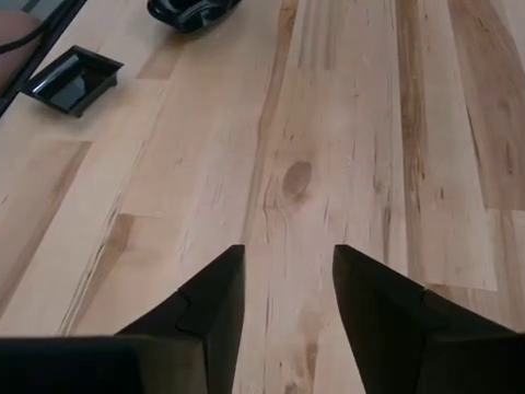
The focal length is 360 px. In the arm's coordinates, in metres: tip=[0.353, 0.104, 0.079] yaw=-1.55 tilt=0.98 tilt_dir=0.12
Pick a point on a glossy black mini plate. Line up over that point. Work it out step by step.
Glossy black mini plate: pixel (80, 76)
Going straight down, the gripper lands at: (305, 332)
Offset right in the picture ≈ -0.178 m
Offset up in the picture ≈ 0.210 m
Picture right, in the arm's axes = (cos(yaw), sin(yaw)) = (cos(-1.55), sin(-1.55)) = (0.021, -1.000)
Picture up, in the arm's axes = (-sin(yaw), cos(yaw)) = (1.000, 0.021)
Move = offset right × picture right + offset up × picture up = -0.178 × (0.021, -1.000) + 0.210 × (1.000, 0.021) = (0.206, 0.182) m
Target = tip + move = (0.353, 0.104) + (0.206, 0.182) = (0.559, 0.286) m
Length of the move = √(0.206² + 0.182²) = 0.275 m
Lined up before moving (within 0.02 m)? 0.275 ≥ 0.02, so no
